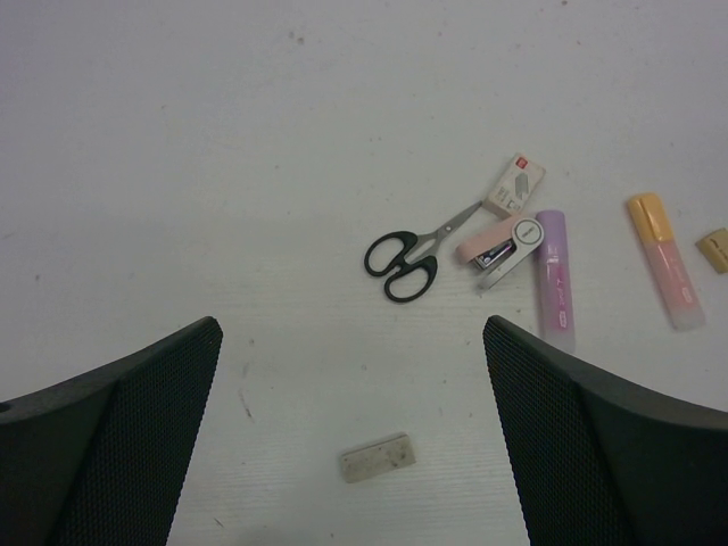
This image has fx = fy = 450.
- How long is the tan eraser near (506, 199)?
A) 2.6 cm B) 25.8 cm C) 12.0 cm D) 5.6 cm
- D
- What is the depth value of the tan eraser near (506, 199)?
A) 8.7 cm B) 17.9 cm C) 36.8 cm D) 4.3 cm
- C
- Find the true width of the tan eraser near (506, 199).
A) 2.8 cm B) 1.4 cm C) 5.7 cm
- A
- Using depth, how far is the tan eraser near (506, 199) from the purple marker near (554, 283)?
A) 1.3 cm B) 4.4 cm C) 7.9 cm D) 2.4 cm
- C
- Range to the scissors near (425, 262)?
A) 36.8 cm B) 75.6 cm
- A
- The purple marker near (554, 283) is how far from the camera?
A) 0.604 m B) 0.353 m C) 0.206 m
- B
